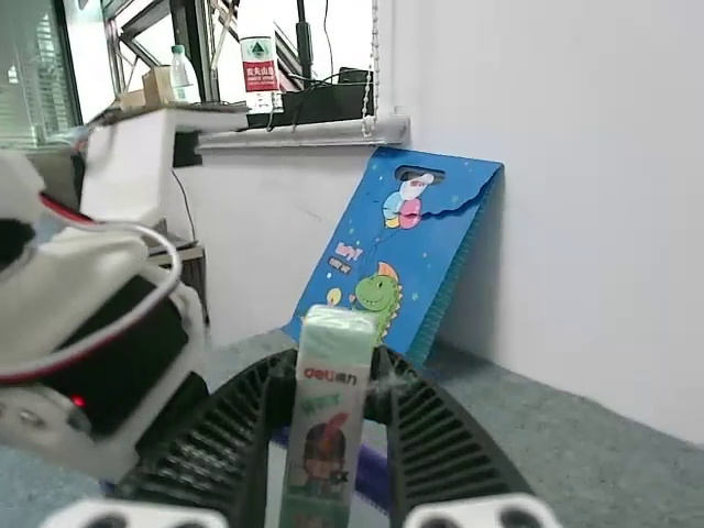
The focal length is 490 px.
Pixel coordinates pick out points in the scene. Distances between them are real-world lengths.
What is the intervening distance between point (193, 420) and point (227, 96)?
4.633 ft

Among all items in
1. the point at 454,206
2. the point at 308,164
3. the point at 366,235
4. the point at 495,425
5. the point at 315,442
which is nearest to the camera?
the point at 315,442

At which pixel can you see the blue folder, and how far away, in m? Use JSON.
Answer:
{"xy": [407, 254], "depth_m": 0.523}

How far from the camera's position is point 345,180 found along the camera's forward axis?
0.686 meters

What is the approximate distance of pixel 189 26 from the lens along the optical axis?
1.321 metres

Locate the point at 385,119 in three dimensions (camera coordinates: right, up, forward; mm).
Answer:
(26, 167, 570)

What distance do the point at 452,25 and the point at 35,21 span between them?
2.176 m

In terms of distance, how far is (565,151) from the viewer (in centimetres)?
44.5

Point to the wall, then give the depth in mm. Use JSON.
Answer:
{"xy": [572, 166], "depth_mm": 443}

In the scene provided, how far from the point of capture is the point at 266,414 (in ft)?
0.352

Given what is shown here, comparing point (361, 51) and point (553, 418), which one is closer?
point (553, 418)

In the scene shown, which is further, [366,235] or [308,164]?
[308,164]

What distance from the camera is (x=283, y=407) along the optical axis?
11.6cm

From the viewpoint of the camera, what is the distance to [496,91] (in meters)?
0.487

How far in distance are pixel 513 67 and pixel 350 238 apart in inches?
9.83

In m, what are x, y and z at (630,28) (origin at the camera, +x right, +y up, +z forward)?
(0.209, 0.185, 0.387)

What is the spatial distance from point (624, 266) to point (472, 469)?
39.7 centimetres

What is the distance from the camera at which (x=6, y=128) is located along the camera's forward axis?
2.068 meters

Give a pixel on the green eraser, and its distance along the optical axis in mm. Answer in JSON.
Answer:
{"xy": [326, 430], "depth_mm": 117}

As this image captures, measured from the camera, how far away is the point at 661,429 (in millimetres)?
425
